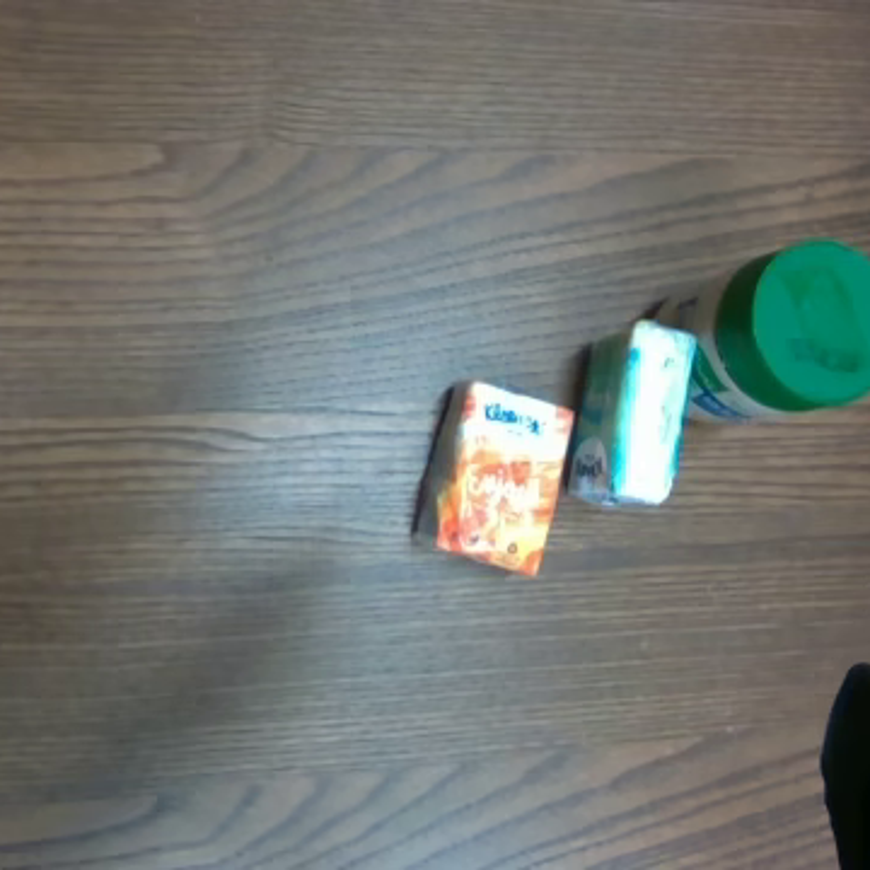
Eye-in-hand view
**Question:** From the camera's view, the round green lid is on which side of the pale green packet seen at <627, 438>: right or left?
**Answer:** right

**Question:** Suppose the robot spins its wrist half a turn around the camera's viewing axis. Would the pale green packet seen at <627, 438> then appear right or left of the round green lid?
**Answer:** right

